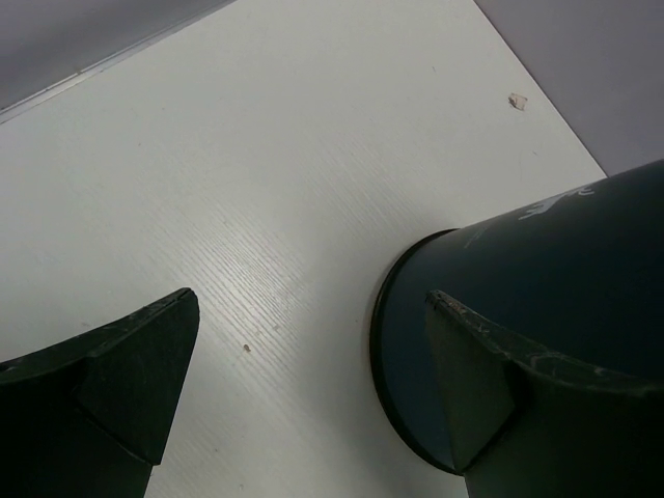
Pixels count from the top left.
Would you say point [323, 94] or point [515, 355] is farther from the camera? point [323, 94]
Estimate depth: point [646, 178]. approx. 7.7 inches
Determine whether point [28, 368] is located at a distance greater than 5 inches from the camera. (Y/N) N
Point [77, 473] and point [134, 442]: which is further from the camera? point [134, 442]
Tell me if point [103, 356] is beyond 1 inch from the camera. (Y/N) Y
In three-dimensional space, how far apart are point [134, 442] and point [77, 473]? approx. 0.8 inches
